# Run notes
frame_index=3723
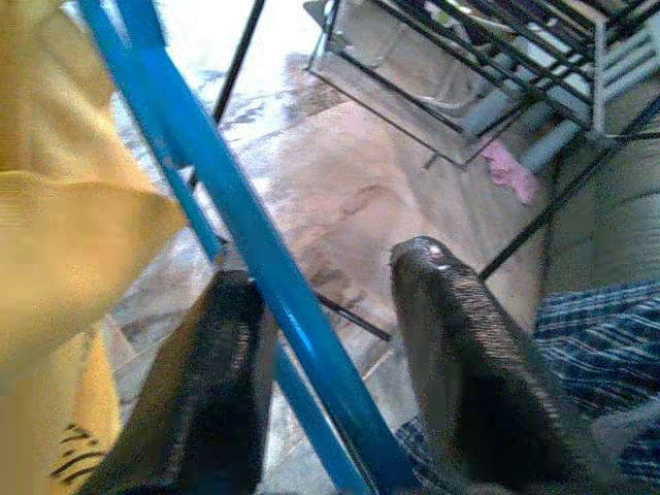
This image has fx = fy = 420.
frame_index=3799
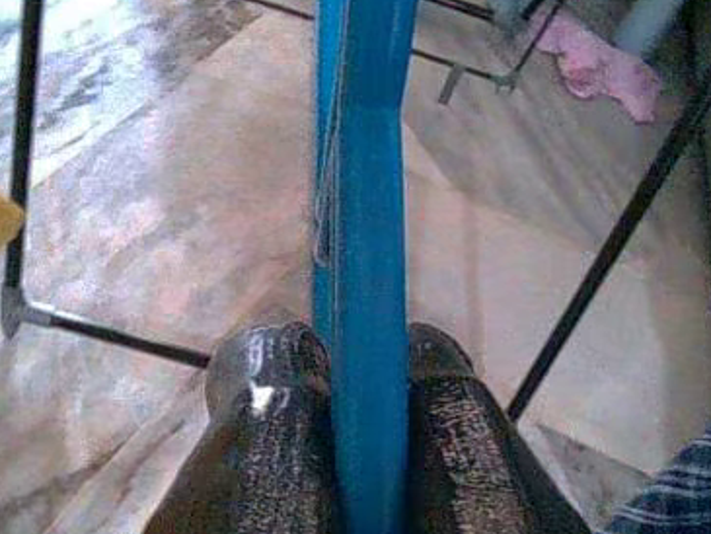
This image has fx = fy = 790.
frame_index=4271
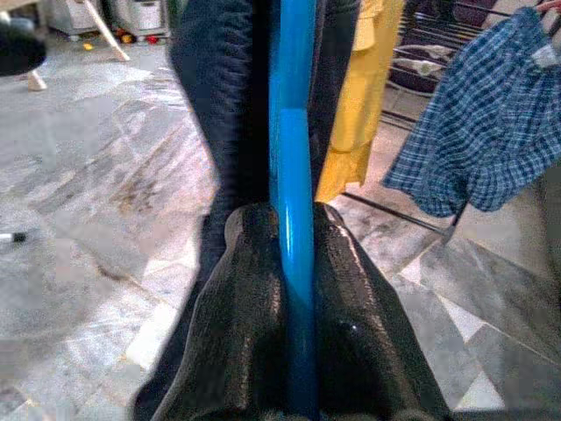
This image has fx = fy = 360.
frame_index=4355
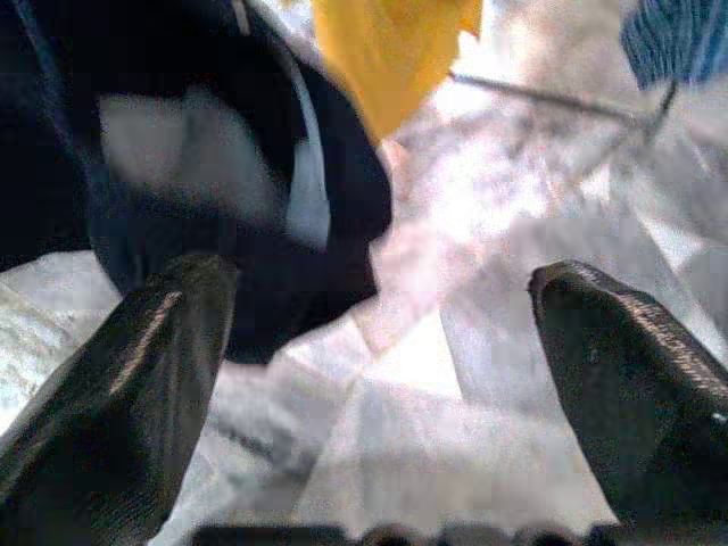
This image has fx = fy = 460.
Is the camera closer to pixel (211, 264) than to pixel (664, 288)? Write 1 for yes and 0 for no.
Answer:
1
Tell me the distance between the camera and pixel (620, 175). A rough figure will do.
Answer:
97 cm.
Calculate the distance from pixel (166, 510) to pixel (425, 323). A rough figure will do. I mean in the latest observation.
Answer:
76 cm.
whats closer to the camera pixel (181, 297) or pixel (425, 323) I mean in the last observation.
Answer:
Pixel (181, 297).
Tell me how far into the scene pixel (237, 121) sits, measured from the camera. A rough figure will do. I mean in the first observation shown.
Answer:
103 cm.
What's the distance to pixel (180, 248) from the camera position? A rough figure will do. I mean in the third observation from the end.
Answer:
95 cm.
